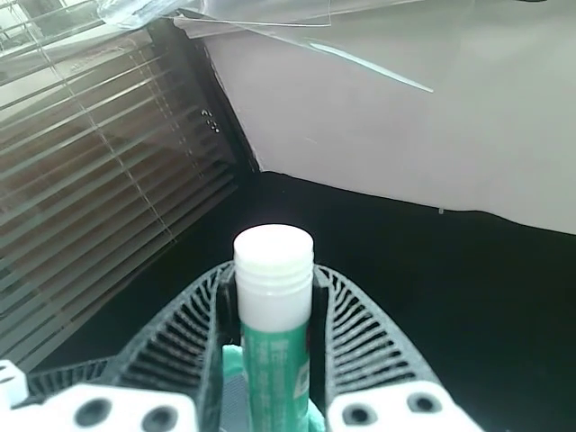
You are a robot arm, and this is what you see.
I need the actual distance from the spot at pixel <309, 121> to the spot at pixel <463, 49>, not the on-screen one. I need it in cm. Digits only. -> 21
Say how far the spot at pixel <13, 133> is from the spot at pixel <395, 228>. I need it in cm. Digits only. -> 46
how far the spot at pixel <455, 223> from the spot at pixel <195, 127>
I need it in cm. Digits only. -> 39
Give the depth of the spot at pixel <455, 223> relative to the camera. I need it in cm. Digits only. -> 47
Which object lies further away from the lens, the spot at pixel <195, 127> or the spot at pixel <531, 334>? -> spot at pixel <195, 127>
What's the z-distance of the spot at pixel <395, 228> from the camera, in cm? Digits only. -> 50
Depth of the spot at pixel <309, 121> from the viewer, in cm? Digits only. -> 50
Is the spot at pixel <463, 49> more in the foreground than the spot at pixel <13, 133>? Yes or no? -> Yes.
